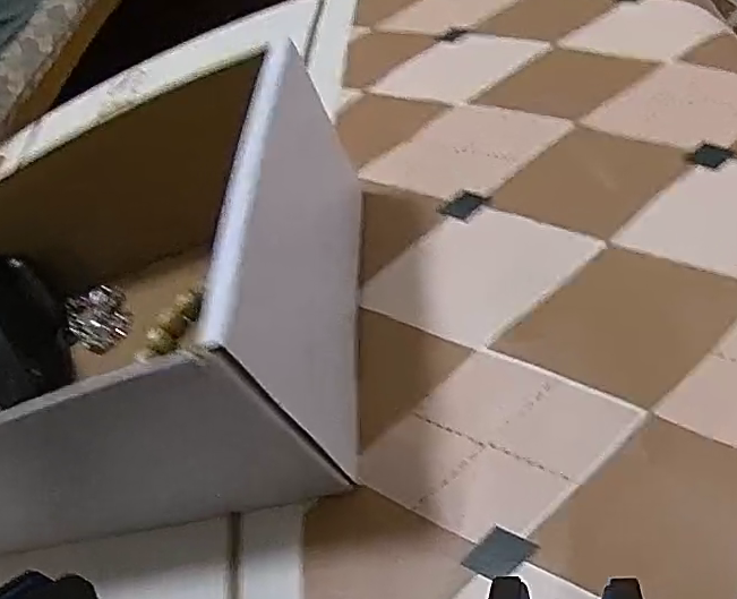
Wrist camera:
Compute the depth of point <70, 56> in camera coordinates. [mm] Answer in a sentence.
From the viewpoint of this photo, point <70, 56> is 900 mm away.
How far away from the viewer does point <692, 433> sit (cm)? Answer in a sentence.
In camera coordinates, point <692, 433> has a depth of 15.5 cm.
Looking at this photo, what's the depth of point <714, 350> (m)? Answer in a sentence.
In camera coordinates, point <714, 350> has a depth of 0.167 m.
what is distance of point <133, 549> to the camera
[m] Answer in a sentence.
From the viewpoint of this photo, point <133, 549> is 0.203 m away.
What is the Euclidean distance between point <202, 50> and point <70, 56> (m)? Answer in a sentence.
From point <202, 50> to point <70, 56> it is 0.621 m.
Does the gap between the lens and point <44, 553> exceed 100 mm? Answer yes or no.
Yes.
